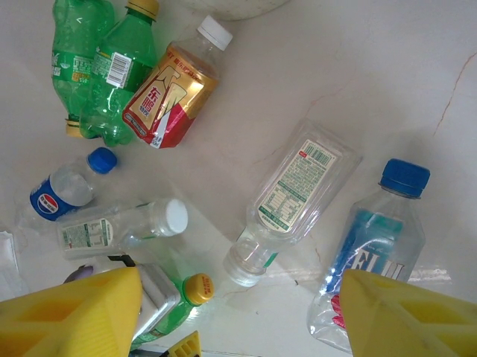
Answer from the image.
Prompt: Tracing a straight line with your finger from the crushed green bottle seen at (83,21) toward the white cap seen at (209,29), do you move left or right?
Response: Right.

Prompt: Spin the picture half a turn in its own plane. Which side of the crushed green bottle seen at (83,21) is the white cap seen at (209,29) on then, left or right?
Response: Left.

